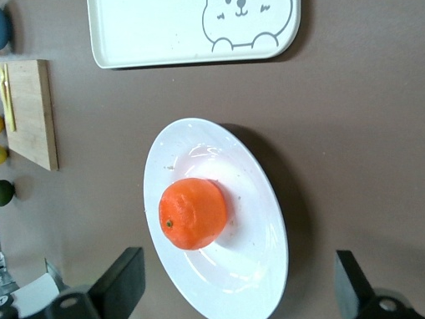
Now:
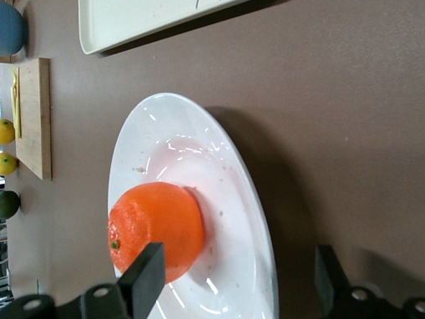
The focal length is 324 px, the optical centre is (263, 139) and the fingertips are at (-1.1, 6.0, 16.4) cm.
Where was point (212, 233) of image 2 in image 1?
[232, 211]
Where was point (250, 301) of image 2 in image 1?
[264, 254]
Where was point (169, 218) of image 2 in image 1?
[206, 203]
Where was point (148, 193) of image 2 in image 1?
[189, 187]
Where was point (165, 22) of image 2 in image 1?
[183, 56]
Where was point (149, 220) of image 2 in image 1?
[194, 206]
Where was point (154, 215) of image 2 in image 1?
[196, 203]
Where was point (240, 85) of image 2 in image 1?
[250, 112]
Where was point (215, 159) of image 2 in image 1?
[233, 161]
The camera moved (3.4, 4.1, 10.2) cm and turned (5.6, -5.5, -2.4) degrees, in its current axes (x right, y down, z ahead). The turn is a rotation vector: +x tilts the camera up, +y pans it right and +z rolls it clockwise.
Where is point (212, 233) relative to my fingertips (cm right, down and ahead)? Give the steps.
In image 1: (232, 211)
Lens distortion: small
Corrected for the turn = (232, 211) rotated by (-5.6, 5.5, 2.4) degrees = (259, 244)
Parallax in x = 259 − 212 = 47 px
Pixels from centre = 259 − 263 = -4 px
Depth = (focal length × move right − pixels from centre × move ahead) ÷ parallax = (324 × 3.4 − (-4) × 10.2) ÷ 47 = (1101.6 − (-40.8)) ÷ 47 = 1142.4 ÷ 47 = 24.3 cm
Right of the camera = (x − centre x) × depth ÷ focal length = (212 − 263) × 24.3 ÷ 324 = -3.8 cm
Down from the camera = (y − centre y) × depth ÷ focal length = (233 − 139) × 24.3 ÷ 324 = 7.1 cm
Offset = (right, down, depth) − fingertips = (-3.8, 7.1, 24.3) − (-1.1, 6.0, 16.4) = (-2.7, 1.1, 7.9) cm
Is that point where the fingertips would close? no
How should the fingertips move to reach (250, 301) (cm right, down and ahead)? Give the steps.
In image 1: (264, 254)
Lens distortion: small
Corrected for the turn = (264, 254) rotated by (-5.6, 5.5, 2.4) degrees = (290, 292)
Parallax in x = 290 − 250 = 40 px
Pixels from centre = 290 − 263 = 27 px
Depth = (focal length × move right − pixels from centre × move ahead) ÷ parallax = (324 × 3.4 − 27 × 10.2) ÷ 40 = (1101.6 − 275.4) ÷ 40 = 826.2 ÷ 40 = 20.7 cm
Right of the camera = (x − centre x) × depth ÷ focal length = (250 − 263) × 20.7 ÷ 324 = -0.8 cm
Down from the camera = (y − centre y) × depth ÷ focal length = (301 − 139) × 20.7 ÷ 324 = 10.3 cm
Offset = (right, down, depth) − fingertips = (-0.8, 10.3, 20.7) − (-1.1, 6.0, 16.4) = (0.3, 4.3, 4.3) cm
Is that point where the fingertips would close? no
